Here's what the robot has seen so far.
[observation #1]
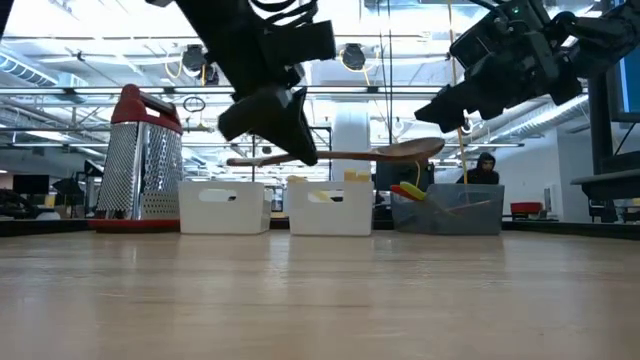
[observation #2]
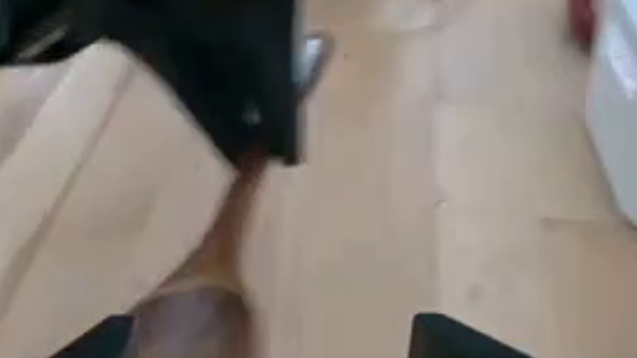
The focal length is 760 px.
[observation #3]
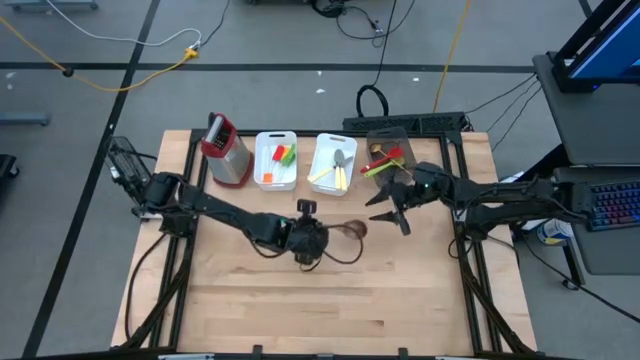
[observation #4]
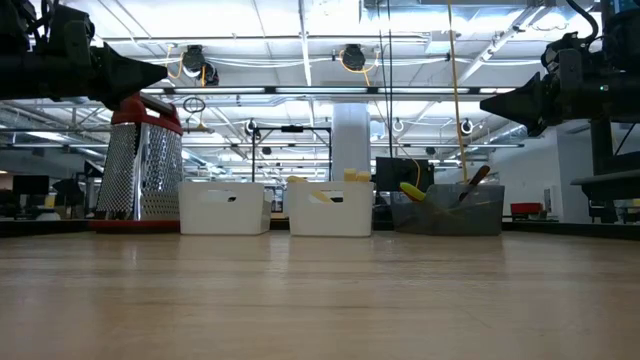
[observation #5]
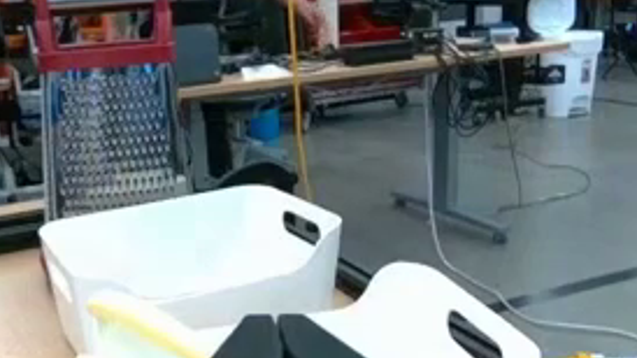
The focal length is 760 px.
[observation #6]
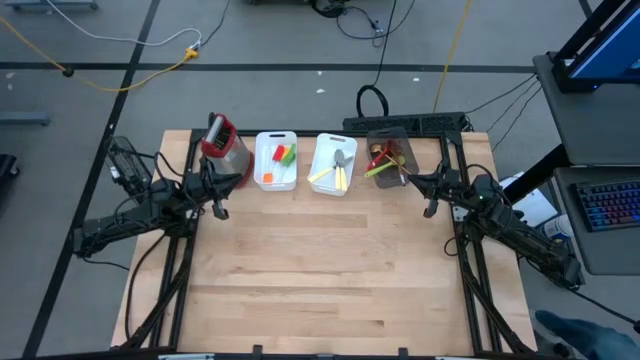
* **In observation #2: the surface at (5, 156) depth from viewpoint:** 408mm
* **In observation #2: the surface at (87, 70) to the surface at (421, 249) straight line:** 258mm
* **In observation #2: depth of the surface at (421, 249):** 362mm
